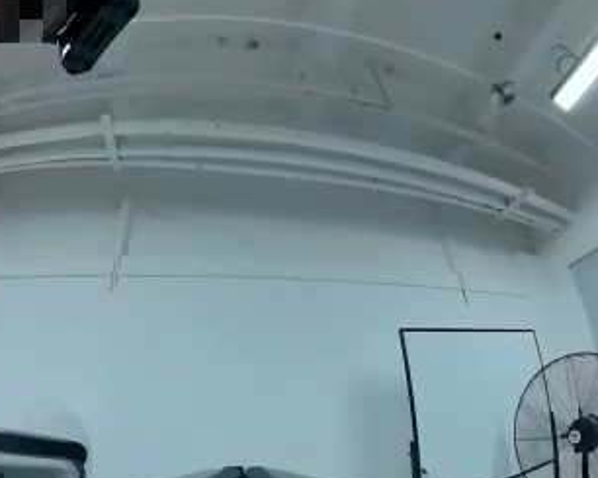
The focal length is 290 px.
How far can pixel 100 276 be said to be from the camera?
1567 mm

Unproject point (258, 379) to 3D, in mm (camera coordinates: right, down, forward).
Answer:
(-203, 736, 1422)

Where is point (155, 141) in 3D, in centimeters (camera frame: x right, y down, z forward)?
(-82.6, -62.1, 168.2)

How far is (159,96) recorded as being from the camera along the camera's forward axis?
189.0 cm

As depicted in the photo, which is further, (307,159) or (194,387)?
(307,159)

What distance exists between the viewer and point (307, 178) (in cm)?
193.0

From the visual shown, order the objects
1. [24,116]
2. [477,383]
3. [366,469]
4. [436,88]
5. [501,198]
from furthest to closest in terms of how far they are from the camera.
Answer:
[436,88], [501,198], [24,116], [477,383], [366,469]

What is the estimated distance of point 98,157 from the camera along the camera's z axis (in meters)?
1.589

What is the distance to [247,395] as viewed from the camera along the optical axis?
4.448 feet

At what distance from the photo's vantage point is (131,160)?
5.525 feet

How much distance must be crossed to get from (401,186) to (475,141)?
43.56 inches

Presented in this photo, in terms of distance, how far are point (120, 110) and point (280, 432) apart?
2328 millimetres

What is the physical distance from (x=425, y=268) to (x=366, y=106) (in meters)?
1.217

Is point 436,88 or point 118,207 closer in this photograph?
point 118,207

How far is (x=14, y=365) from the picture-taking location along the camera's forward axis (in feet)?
3.621

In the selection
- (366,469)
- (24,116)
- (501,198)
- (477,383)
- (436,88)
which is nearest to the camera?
(366,469)

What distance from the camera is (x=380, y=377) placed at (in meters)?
1.587

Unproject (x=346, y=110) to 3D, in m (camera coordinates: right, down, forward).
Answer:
(0.378, -1.009, 2.364)

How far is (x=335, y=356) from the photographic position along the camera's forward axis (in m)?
1.603

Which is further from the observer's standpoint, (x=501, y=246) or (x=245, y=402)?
(x=501, y=246)

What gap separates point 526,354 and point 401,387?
880mm

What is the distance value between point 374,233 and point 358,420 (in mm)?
1342

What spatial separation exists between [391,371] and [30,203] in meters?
2.841
